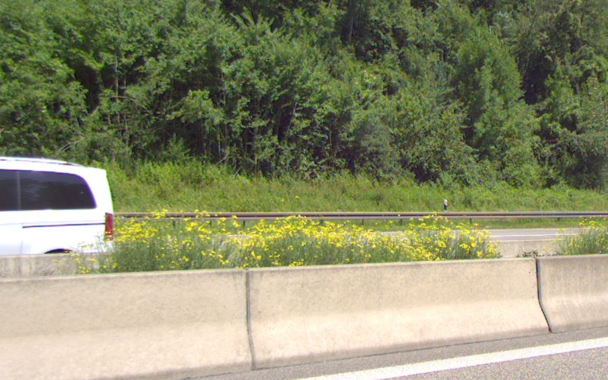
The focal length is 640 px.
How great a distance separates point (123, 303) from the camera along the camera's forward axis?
531 cm

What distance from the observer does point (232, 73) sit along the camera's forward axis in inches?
1330

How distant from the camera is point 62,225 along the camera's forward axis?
910 centimetres

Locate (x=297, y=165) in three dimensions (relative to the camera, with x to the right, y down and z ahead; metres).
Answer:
(-0.33, -1.33, 37.11)

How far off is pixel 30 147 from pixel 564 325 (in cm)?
2798

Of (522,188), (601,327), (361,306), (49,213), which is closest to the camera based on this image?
(361,306)

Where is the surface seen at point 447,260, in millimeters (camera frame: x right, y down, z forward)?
(1538, 729, 6691)

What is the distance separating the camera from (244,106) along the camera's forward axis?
35.9 metres

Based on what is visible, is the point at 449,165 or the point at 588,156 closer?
the point at 449,165

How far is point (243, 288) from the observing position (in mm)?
5720

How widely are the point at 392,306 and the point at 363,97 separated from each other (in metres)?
33.6

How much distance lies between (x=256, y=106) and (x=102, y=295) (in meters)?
29.7

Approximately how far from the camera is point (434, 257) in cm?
659

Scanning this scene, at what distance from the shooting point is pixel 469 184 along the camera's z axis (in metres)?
37.9

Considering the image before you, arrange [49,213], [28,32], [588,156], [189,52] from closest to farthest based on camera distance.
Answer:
[49,213] → [28,32] → [189,52] → [588,156]

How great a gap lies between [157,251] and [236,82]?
27.1 meters

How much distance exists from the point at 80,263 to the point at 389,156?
3106 cm

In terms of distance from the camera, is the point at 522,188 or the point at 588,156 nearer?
the point at 522,188

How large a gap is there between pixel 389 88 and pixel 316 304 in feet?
131

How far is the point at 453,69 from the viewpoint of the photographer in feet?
149

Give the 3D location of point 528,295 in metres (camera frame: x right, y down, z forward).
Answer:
(2.59, 1.18, 7.12)

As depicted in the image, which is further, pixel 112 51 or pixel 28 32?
pixel 112 51

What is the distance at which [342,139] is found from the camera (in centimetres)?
3890
